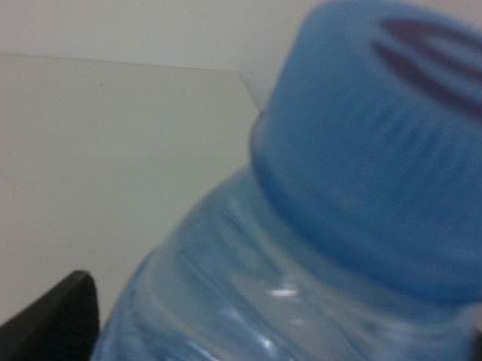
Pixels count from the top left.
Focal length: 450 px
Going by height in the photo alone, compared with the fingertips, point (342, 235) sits higher.
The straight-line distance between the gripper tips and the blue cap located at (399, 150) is 221 mm.
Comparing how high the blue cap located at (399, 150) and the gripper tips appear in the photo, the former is higher.
